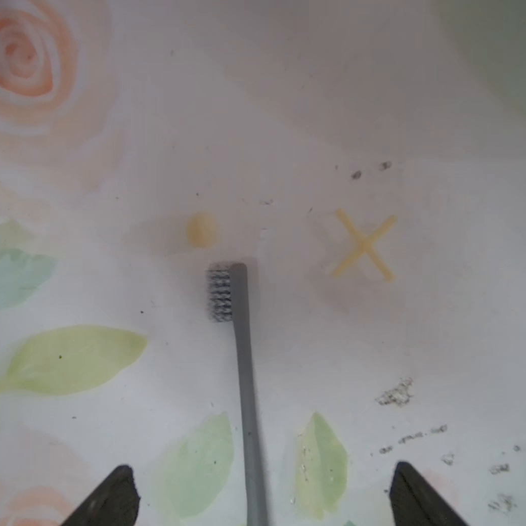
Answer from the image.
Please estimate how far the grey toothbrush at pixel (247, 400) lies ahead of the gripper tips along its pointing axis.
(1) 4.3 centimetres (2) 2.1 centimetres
1

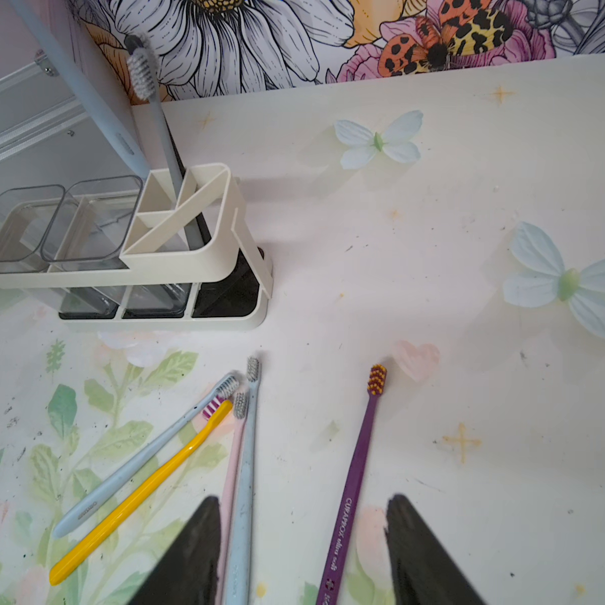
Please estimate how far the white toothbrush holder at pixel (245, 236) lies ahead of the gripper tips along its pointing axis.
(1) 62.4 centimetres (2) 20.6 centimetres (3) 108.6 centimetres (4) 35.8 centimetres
2

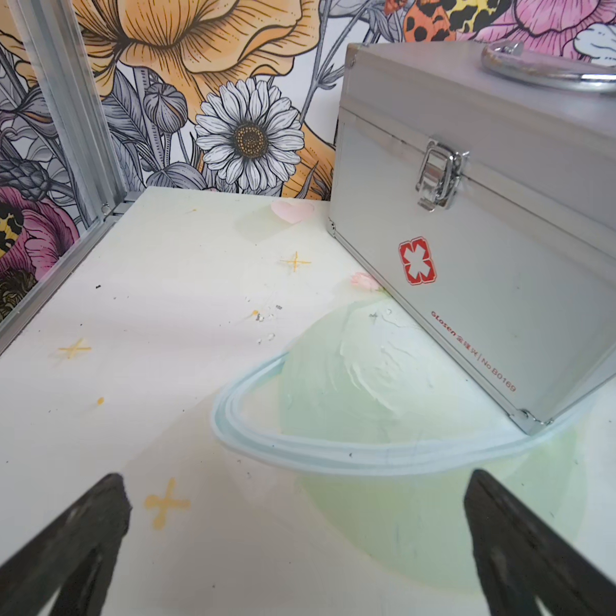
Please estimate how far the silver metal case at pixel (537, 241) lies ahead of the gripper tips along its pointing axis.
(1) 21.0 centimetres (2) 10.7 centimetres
2

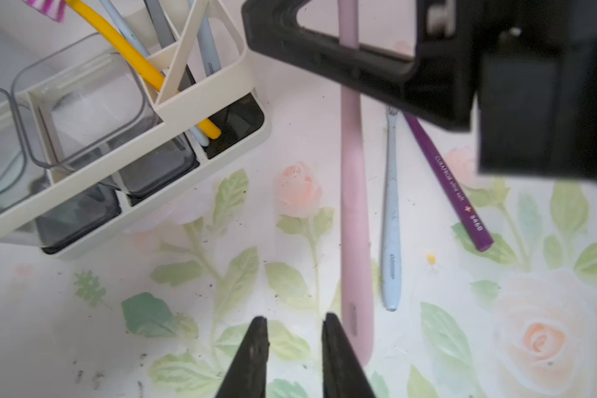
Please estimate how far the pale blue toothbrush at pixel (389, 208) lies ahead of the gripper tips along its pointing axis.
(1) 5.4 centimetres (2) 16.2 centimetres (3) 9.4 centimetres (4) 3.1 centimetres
2

